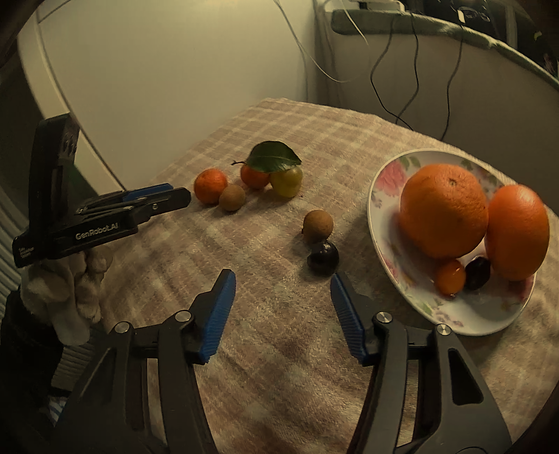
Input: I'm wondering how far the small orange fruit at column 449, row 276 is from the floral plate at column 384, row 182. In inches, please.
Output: 3.7
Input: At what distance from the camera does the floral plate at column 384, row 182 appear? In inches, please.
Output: 6.5
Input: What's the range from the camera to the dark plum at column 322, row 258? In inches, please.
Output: 5.9
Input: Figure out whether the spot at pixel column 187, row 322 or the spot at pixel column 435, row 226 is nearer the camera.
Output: spot at pixel column 187, row 322
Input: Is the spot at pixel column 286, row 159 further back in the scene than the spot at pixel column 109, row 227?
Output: Yes.
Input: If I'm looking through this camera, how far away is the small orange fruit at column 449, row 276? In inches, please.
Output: 4.2
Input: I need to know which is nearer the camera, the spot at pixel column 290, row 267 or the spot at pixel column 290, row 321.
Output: spot at pixel column 290, row 321
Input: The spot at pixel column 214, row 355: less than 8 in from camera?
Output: Yes.
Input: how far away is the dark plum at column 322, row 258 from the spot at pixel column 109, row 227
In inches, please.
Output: 5.9
